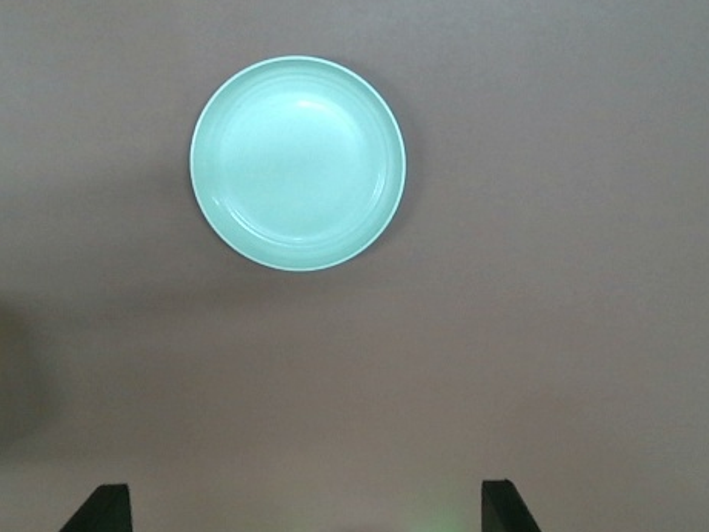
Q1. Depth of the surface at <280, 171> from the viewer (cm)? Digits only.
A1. 56.4

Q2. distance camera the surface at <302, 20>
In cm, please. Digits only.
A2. 53.1

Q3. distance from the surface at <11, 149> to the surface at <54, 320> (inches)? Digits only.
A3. 6.9

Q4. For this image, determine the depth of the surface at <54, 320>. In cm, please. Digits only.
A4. 61.0

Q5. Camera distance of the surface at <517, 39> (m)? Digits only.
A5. 0.543

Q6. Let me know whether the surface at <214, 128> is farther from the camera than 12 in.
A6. Yes.

